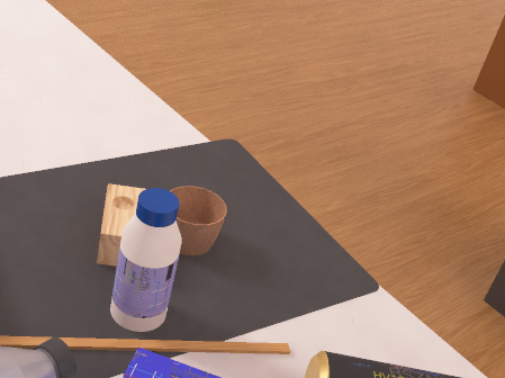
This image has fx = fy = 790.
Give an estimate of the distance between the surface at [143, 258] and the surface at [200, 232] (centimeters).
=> About 11.5 centimeters.
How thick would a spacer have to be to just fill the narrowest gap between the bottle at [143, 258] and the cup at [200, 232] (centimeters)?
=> About 5.6 centimeters.
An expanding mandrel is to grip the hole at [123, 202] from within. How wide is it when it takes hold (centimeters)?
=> About 1.9 centimeters.
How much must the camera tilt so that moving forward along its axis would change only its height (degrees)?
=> About 56°.
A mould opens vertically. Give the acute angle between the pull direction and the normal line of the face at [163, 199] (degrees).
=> About 0°.
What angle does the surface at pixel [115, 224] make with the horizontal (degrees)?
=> About 0°.
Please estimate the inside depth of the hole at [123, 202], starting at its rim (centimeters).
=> About 0.6 centimeters.
